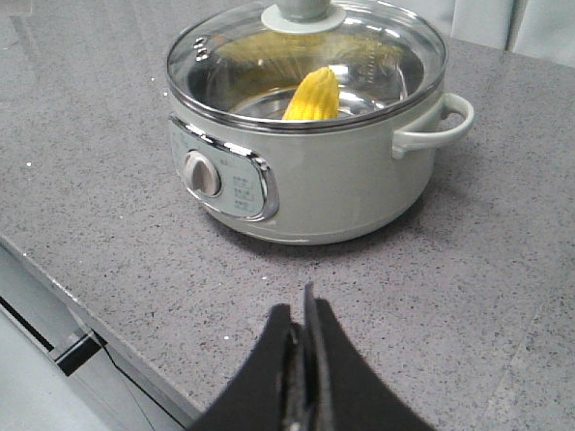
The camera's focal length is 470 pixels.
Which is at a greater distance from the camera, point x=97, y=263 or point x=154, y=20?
Point x=154, y=20
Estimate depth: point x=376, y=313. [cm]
Around 37.7 centimetres
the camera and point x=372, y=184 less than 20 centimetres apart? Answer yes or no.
No
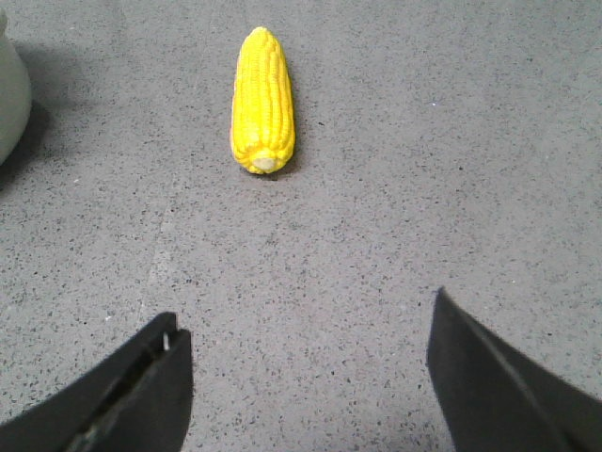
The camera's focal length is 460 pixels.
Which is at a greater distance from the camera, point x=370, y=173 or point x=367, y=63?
Point x=367, y=63
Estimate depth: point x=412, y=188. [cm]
Around 37.3 centimetres
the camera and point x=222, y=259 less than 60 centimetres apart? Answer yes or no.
Yes
